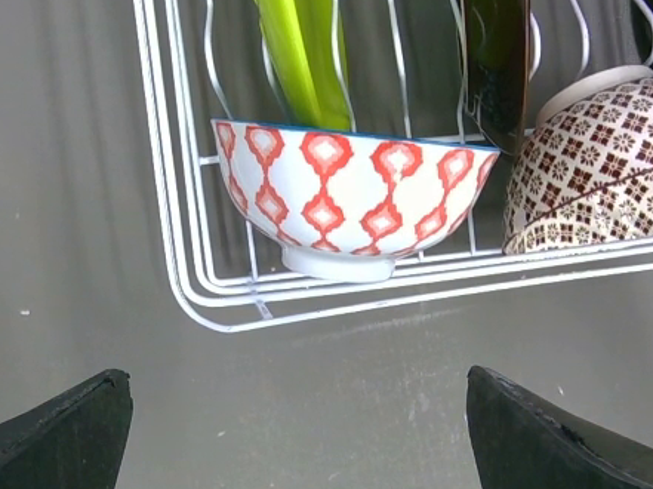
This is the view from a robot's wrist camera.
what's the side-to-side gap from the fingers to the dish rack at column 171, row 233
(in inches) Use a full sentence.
The side offset from the fingertips to the dish rack at column 171, row 233 works out to 2.6 inches to the left.
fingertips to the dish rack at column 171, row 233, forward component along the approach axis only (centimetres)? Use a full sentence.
Along the tool axis, the dish rack at column 171, row 233 sits beyond the tool tip by 14.7 centimetres.
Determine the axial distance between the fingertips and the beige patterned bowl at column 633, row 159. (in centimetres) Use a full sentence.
The along-axis distance from the fingertips to the beige patterned bowl at column 633, row 159 works out to 11.7 centimetres.
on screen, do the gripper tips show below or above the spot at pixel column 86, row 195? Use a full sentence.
The gripper tips appear below the spot at pixel column 86, row 195 in the image.
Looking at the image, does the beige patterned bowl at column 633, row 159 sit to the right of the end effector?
yep
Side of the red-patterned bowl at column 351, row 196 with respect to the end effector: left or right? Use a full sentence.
To center on the red-patterned bowl at column 351, row 196, the arm must translate right.
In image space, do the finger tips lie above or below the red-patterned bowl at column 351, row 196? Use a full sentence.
The finger tips appear below the red-patterned bowl at column 351, row 196 in the shot.
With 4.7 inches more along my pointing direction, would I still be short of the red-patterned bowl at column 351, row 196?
nope
